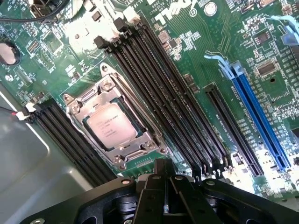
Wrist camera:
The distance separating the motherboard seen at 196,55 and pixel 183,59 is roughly 1.0cm.
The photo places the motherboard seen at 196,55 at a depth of 13.8cm.
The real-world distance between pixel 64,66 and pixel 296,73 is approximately 18.9cm.
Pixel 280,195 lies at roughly 17.1cm from the camera.
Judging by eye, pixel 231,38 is 12.7cm from the camera.
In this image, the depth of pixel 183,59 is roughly 14.1cm.
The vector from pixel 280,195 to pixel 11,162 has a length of 26.1cm.
